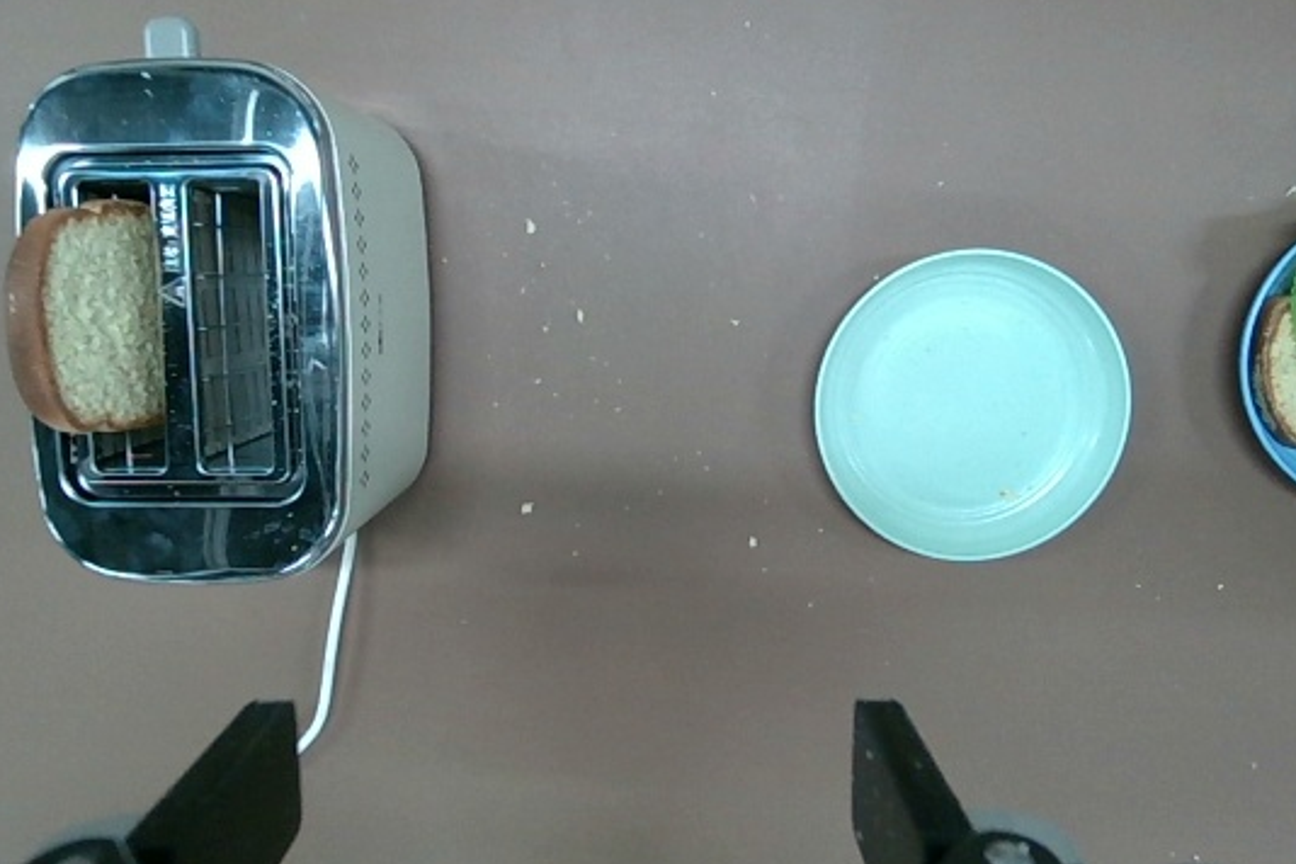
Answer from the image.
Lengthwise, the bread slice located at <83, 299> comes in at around 10 cm.
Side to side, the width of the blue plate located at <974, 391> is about 20 cm.
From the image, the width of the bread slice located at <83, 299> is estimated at 7 cm.
